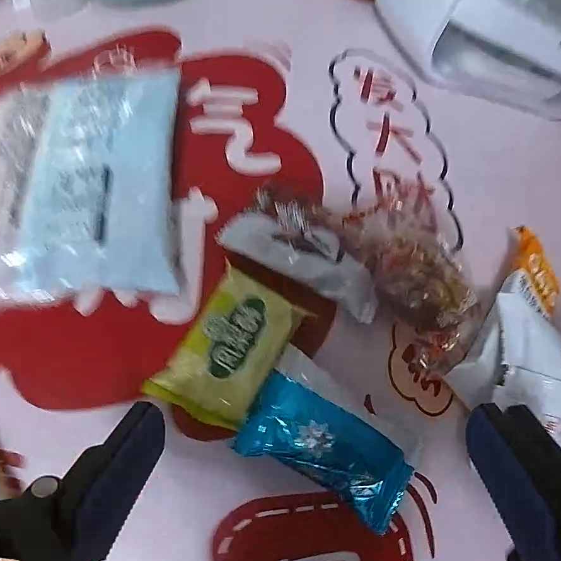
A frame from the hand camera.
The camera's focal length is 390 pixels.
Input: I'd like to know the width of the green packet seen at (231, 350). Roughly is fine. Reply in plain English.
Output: 37mm wide.
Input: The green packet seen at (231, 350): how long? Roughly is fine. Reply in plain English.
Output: My estimate is 62mm.
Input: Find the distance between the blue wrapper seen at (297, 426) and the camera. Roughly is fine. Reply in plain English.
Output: It's roughly 148mm from the lens.
